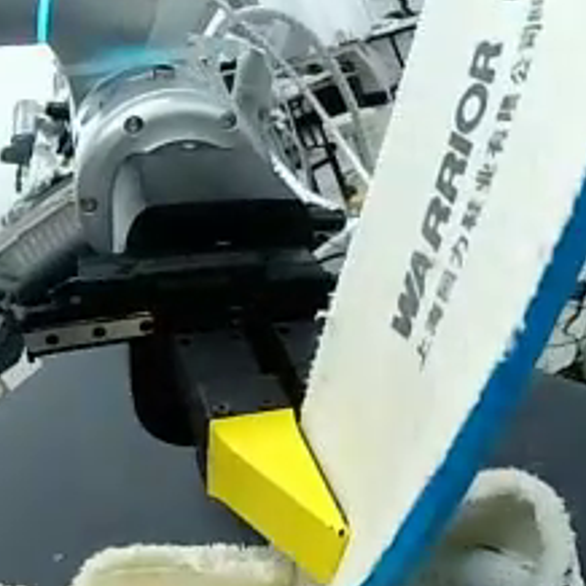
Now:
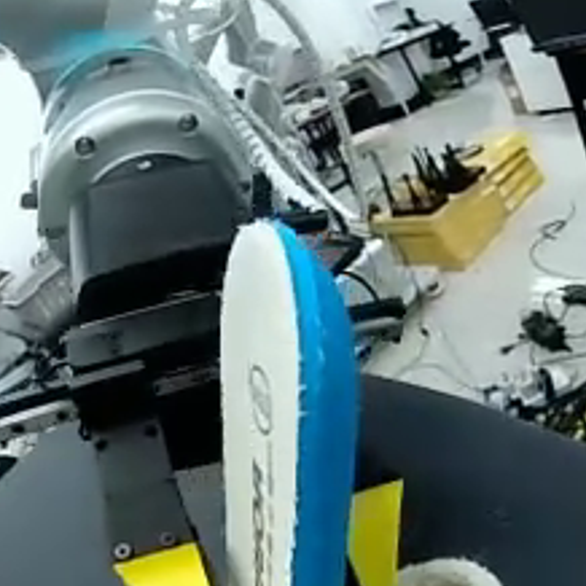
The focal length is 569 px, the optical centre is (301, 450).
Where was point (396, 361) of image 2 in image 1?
hidden
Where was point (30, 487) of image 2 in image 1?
[10, 428]
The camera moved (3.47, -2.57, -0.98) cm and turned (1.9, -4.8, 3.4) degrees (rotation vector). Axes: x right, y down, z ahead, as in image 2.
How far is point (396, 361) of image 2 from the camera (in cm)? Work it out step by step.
Match in image 1: hidden, so can't triangulate
Depth by eye: about 181.6 cm
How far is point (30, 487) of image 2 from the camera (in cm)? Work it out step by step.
Match in image 1: (10, 428)
Lens distortion: too large to triangulate
Depth by eye: about 50.4 cm
